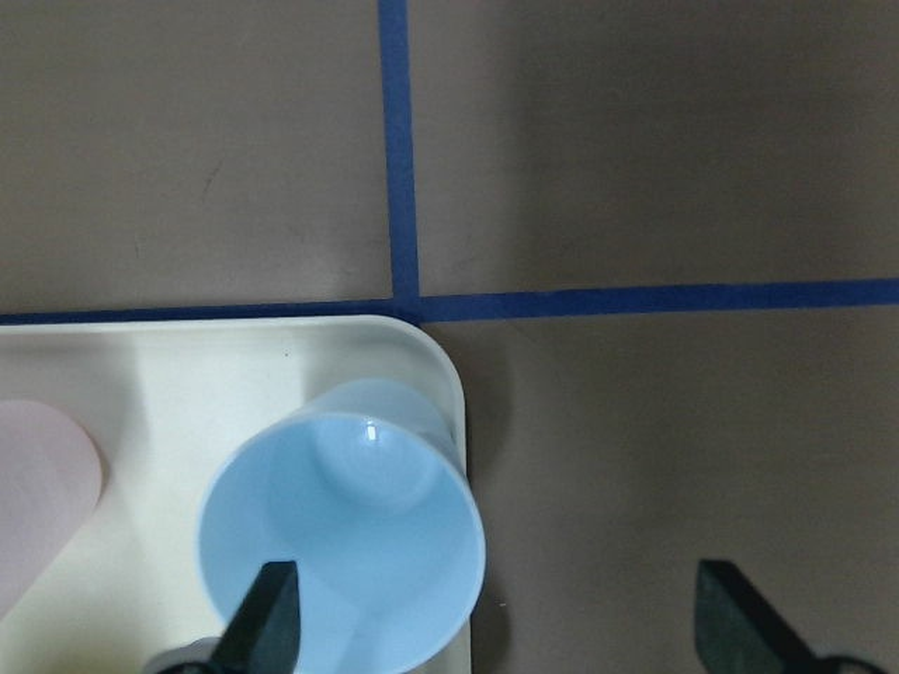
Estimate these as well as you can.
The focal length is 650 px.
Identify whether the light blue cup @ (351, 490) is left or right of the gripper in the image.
Left.

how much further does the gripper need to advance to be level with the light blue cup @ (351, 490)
Roughly 9.4 cm.

